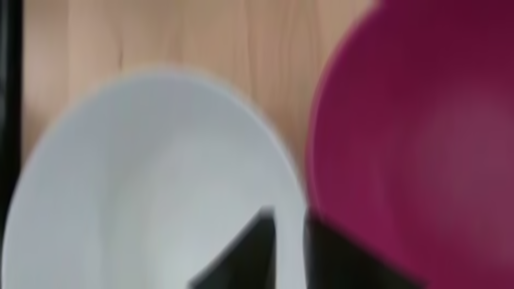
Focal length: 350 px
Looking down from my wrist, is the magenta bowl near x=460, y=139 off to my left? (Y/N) N
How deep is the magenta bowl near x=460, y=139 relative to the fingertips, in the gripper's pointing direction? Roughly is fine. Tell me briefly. 3 inches or so.
